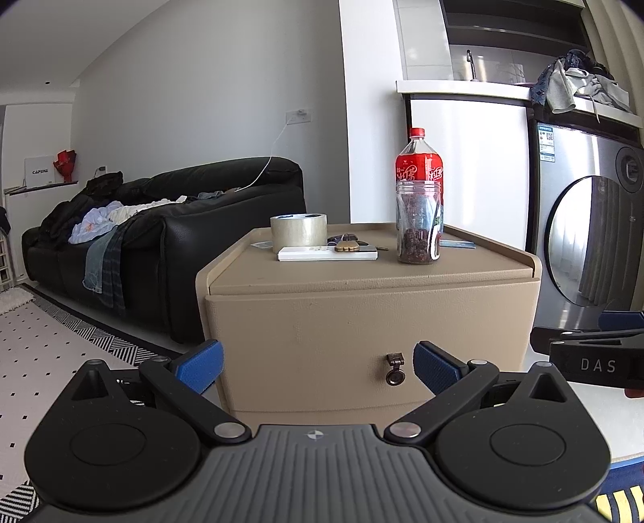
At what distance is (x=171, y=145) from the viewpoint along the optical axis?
2123 mm

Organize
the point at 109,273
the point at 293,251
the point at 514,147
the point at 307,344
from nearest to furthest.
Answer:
the point at 307,344 → the point at 293,251 → the point at 514,147 → the point at 109,273

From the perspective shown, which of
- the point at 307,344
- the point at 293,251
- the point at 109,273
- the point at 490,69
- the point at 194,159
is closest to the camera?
the point at 307,344

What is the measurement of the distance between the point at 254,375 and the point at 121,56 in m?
3.604

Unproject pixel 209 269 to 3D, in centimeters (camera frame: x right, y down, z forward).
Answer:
(-13.0, 0.0, 34.5)

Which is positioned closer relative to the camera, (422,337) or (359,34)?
(422,337)

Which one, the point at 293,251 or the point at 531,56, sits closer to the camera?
the point at 293,251

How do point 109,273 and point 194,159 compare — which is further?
point 194,159

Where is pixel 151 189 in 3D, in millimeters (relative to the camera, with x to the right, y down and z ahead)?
(-1222, -590, 1919)

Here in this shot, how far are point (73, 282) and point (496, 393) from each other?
6.148 feet

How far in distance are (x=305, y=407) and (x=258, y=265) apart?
0.645 feet

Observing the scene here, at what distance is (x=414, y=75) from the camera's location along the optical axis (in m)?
1.230

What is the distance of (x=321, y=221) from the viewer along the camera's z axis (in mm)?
473

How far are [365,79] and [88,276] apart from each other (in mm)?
1539

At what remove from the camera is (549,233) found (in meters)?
0.845

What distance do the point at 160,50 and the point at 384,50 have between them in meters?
2.183

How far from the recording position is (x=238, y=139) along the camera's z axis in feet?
6.212

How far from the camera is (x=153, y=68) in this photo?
1977 mm

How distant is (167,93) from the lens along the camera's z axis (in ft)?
6.573

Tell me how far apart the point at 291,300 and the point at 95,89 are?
4016 mm

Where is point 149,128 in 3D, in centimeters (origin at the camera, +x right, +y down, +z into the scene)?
(-150.5, -126.1, 217.3)

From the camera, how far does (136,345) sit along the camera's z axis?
1.021m

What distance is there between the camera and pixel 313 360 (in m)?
0.326
